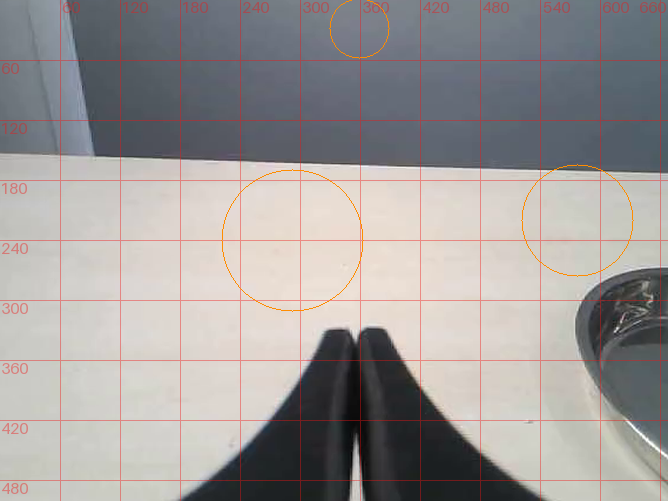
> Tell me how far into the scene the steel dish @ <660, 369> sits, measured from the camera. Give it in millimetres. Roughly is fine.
417
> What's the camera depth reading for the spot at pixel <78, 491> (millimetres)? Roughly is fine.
323
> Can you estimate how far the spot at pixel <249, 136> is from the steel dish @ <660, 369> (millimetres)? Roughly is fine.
670
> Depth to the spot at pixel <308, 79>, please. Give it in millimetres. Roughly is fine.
858
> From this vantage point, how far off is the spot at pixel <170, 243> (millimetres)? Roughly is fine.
546
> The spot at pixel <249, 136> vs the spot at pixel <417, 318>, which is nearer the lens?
spot at pixel <417, 318>
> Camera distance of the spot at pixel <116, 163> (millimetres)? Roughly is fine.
701
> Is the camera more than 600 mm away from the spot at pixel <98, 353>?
no
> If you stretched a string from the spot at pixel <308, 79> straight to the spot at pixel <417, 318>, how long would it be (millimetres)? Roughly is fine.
516
